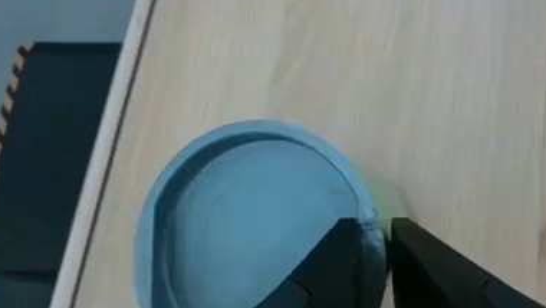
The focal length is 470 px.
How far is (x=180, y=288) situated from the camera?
0.388 feet

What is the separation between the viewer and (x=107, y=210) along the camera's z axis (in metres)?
0.222

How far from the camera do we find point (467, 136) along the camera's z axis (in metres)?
0.186

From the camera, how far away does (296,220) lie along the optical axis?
11.0 cm

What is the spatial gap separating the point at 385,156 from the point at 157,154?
104 millimetres

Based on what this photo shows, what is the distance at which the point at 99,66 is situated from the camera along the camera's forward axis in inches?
51.83

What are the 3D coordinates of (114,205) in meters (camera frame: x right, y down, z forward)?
(-0.071, 0.023, 0.222)

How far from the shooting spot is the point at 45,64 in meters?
1.372

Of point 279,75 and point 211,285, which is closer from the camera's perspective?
point 211,285

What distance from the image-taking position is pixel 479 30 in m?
0.195

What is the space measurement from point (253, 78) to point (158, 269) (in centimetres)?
12.0

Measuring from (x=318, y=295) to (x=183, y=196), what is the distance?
6.2 centimetres

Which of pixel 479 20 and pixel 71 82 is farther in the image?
pixel 71 82

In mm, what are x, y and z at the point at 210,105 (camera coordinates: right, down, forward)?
(-28, -22, 221)

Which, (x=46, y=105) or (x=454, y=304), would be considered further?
(x=46, y=105)

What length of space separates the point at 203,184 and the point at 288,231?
2.5 cm

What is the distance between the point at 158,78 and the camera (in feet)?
0.760

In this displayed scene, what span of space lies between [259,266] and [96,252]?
13.2 centimetres

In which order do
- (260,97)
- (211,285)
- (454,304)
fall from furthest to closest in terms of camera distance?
(260,97), (211,285), (454,304)

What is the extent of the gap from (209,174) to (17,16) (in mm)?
1575

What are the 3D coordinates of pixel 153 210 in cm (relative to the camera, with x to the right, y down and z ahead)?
(-2.9, 1.4, 12.0)

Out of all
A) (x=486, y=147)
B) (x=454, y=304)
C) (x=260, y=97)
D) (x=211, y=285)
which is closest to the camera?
(x=454, y=304)

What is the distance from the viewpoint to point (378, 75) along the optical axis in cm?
20.3
